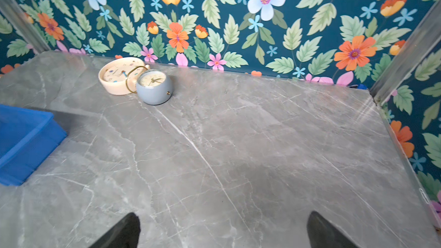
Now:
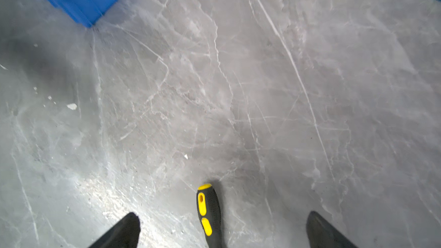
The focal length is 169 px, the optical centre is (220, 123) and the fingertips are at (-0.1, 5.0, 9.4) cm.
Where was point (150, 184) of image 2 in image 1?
out of view
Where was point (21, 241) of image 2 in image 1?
out of view
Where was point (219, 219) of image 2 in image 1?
out of view
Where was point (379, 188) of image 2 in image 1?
[287, 220]
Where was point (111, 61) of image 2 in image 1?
[38, 207]
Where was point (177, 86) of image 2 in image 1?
[102, 204]
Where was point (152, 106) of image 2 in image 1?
[77, 233]
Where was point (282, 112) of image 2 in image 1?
[194, 190]
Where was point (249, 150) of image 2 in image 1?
[172, 237]
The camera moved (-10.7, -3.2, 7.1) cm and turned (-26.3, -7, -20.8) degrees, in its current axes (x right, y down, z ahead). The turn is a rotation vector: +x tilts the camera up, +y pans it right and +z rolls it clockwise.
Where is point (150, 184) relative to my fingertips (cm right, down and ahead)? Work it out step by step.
In image 1: out of view, so can't triangulate
Depth by eye ≈ 21.4 cm
Right of the camera ≈ -8.9 cm
Down from the camera ≈ 7.2 cm
From the fingertips = (right, down, depth) - fingertips = (-8.9, 7.2, 21.4) - (-0.1, 5.0, 9.4) = (-8.8, 2.2, 12.0) cm
If I closed now, would that point be between the fingertips? no
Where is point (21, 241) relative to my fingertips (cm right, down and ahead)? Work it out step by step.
In image 1: out of view, so can't triangulate
Depth by eye ≈ 19.5 cm
Right of the camera ≈ -23.0 cm
Down from the camera ≈ 12.7 cm
From the fingertips = (right, down, depth) - fingertips = (-23.0, 12.7, 19.5) - (-0.1, 5.0, 9.4) = (-22.9, 7.7, 10.1) cm
If I closed now, would that point be between the fingertips? no
